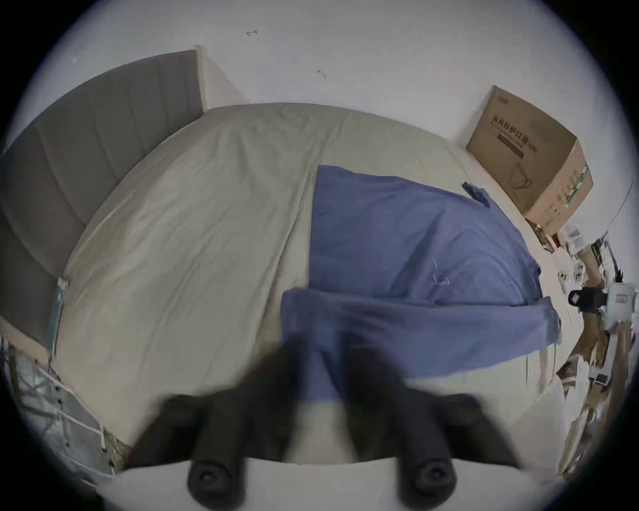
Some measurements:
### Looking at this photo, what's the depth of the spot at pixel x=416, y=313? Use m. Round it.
That's 0.20 m.

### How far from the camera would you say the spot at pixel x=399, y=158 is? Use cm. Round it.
Its depth is about 45 cm.

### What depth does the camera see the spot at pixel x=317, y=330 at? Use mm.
180 mm, roughly.

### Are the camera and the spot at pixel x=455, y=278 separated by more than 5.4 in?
Yes.

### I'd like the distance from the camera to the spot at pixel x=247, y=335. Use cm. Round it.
Roughly 18 cm.

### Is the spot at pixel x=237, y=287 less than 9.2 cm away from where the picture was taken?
No.

